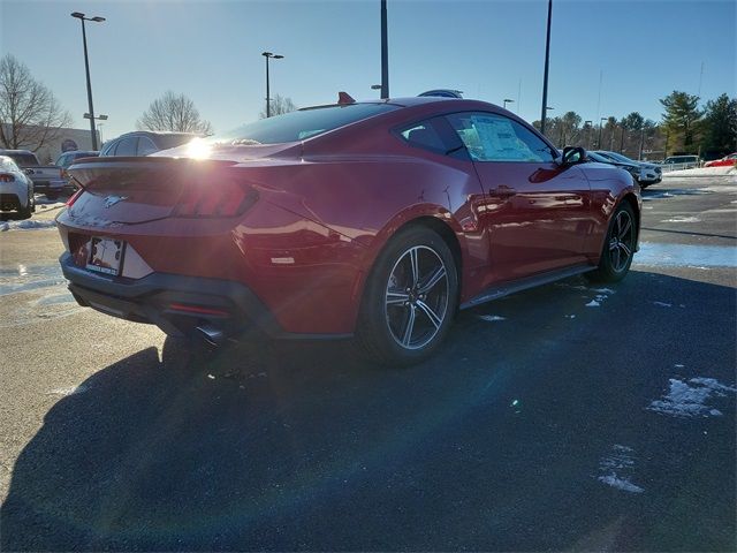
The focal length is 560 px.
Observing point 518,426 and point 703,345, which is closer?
point 518,426

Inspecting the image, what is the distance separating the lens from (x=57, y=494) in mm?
2033

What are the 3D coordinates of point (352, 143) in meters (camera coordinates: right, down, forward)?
(-0.08, -0.71, 2.99)

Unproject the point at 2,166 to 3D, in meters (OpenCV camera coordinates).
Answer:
(-7.35, -2.21, 11.33)

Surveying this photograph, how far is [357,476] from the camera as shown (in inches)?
84.3

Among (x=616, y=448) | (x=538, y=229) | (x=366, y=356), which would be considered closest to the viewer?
(x=616, y=448)

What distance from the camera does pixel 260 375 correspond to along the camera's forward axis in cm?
310

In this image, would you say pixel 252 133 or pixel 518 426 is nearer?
pixel 518 426

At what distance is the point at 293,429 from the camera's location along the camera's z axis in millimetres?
2498

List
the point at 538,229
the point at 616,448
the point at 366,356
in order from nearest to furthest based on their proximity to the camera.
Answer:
1. the point at 616,448
2. the point at 366,356
3. the point at 538,229

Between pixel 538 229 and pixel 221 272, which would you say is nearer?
pixel 221 272

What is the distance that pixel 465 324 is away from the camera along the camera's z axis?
4.03 m

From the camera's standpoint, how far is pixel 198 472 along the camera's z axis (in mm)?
2172

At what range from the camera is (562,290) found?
5.05 m

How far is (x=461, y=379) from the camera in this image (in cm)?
304

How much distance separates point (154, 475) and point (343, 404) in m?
0.92

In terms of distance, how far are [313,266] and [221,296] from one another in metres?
0.44

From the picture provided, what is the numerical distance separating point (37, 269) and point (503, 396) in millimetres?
5410

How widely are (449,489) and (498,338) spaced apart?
5.86 feet

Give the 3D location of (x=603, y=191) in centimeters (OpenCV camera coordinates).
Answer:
(200, -72, 478)

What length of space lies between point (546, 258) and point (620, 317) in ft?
2.29

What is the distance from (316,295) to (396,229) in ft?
1.93

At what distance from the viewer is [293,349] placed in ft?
11.5
